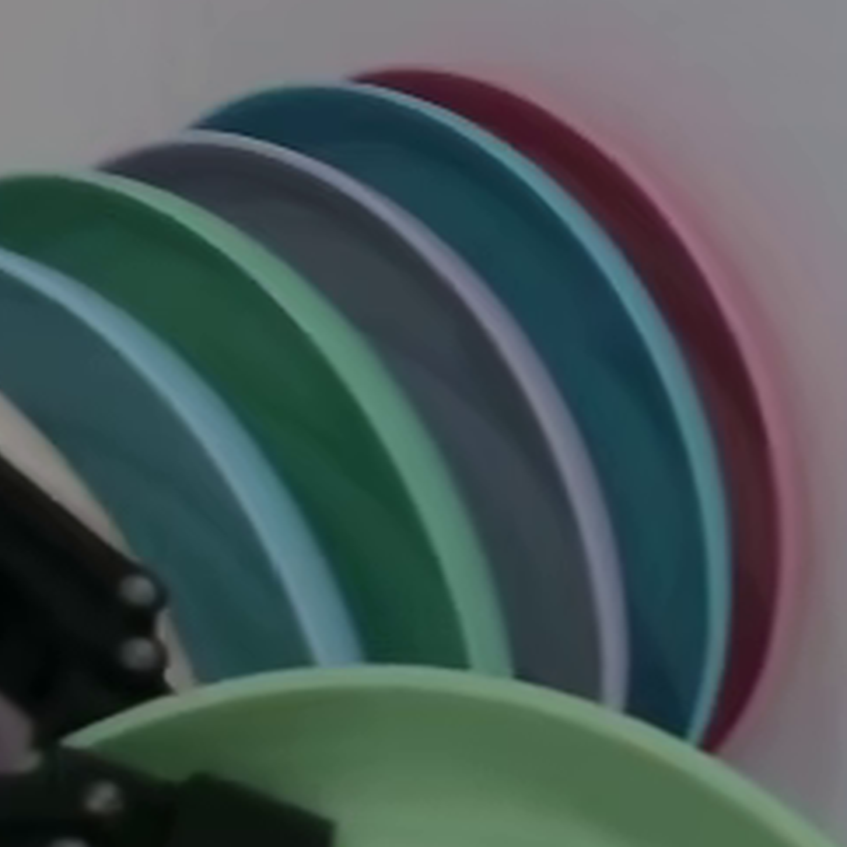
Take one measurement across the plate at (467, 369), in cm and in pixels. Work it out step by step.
Actual size ~ 13.1 cm
Edges: (221, 135), (624, 632)
Apparent size = sqrt((624 - 221)**2 + (632 - 135)**2) = 640 px
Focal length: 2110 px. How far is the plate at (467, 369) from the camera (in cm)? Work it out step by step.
Distance from the camera = focal length * actual size / apparent size = 2110 * 13.1 / 640 = 43.2 cm
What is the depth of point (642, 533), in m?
0.431
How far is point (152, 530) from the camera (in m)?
0.378
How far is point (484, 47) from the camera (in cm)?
47.6
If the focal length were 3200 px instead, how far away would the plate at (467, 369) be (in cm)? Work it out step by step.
Distance from the camera = focal length * actual size / apparent size = 3200 * 13.1 / 640 = 65.5 cm
